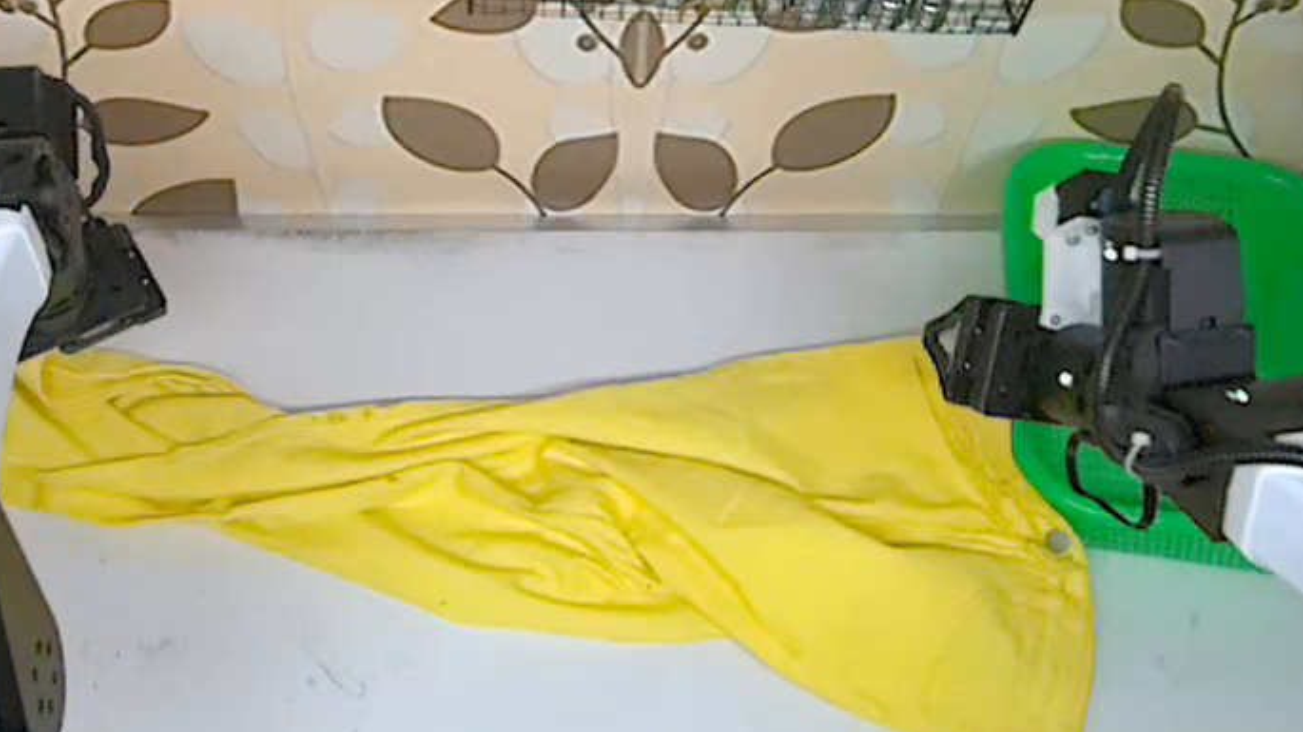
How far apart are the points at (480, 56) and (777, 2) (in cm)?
30.2
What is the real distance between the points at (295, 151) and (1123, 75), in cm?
68.7
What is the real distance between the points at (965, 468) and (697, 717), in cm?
27.1
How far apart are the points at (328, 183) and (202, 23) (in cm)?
18.9
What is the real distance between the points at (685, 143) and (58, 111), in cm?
57.3
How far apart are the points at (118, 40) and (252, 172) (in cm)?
16.3
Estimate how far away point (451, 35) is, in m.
1.109
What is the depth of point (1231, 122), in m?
1.193
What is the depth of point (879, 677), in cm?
93.7
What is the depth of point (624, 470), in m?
1.000
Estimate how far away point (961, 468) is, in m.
1.033
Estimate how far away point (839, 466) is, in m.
1.036
